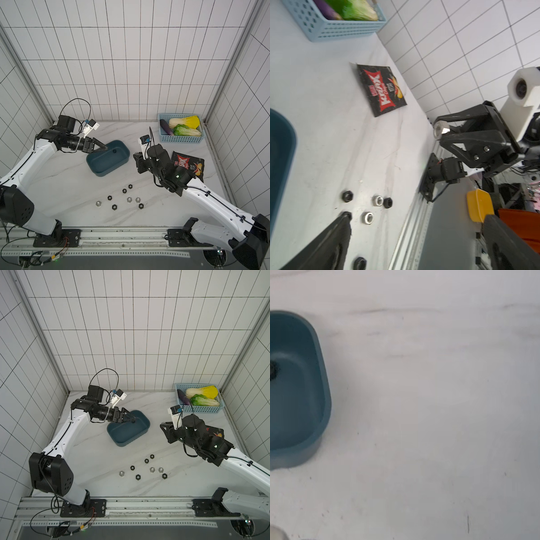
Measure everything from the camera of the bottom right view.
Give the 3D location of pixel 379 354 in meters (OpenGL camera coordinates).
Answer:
(-0.031, 0.057, -0.460)

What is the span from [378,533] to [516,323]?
0.292m

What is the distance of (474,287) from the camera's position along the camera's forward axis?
21.06 inches

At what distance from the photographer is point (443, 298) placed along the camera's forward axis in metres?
0.519

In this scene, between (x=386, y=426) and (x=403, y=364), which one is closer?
(x=386, y=426)

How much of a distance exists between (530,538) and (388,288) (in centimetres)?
30.5

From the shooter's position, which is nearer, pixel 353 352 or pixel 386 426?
pixel 386 426

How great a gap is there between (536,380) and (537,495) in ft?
0.396

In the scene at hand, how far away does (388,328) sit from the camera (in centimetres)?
48.2

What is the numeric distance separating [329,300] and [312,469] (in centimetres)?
23.2

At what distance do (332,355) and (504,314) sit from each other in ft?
0.697

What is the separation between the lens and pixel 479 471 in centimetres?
40.6

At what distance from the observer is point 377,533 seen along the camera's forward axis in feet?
1.177

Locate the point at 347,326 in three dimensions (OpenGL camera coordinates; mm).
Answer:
(-70, 95, -475)

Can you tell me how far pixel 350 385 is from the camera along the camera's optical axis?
0.432 meters

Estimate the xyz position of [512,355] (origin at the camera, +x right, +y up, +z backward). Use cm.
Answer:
(10.9, 5.5, -48.3)

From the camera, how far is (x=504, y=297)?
0.530 meters

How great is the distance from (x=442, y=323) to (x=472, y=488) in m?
0.193

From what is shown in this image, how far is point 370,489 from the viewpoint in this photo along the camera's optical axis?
1.239ft

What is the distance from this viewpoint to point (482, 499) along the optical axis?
1.291 feet
